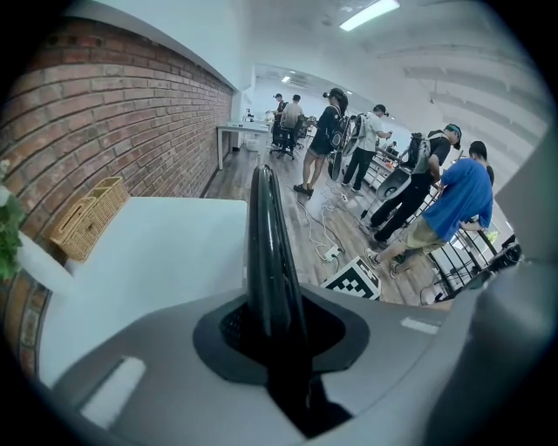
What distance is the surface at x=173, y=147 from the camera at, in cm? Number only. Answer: 74.1
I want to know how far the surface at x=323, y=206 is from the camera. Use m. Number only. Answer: 1.895
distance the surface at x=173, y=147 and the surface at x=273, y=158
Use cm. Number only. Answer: 254.1
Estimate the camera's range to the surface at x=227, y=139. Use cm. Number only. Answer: 259.2
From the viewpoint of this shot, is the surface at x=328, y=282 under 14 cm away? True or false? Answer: false
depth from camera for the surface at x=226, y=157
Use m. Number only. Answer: 2.622
